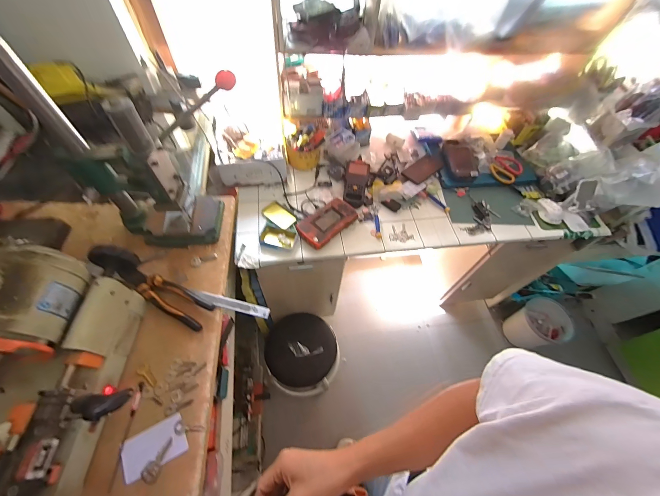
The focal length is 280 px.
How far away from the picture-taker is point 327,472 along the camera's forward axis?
1.015 feet

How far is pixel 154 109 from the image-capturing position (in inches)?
30.93

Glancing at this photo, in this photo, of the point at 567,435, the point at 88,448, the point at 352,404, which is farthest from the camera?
the point at 352,404

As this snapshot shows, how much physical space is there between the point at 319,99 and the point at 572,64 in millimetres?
805

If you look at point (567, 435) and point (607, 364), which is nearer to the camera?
point (567, 435)

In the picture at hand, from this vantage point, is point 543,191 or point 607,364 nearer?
point 543,191

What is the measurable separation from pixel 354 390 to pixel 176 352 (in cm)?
99.1

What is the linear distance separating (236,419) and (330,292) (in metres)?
0.564

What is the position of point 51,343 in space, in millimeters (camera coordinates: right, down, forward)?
(-375, 129, 377)

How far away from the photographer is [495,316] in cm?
146.6

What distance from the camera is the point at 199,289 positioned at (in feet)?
1.792

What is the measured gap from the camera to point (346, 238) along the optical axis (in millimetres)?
823

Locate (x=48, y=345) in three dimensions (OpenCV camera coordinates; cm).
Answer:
(-37.3, 12.9, 37.0)

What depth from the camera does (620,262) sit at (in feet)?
4.259

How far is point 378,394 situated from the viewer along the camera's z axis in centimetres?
139.1

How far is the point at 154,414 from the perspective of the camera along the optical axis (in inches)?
17.16

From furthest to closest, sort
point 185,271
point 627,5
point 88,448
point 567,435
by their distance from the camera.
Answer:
point 627,5 → point 185,271 → point 88,448 → point 567,435

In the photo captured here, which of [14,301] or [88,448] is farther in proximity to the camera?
[88,448]

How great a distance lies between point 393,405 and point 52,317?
55.16 inches

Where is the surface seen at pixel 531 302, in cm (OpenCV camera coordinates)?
(98.3, 26.7, 136.7)

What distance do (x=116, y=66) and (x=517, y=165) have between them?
1.266 metres

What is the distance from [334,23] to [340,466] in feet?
3.039

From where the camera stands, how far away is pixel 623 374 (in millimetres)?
1304
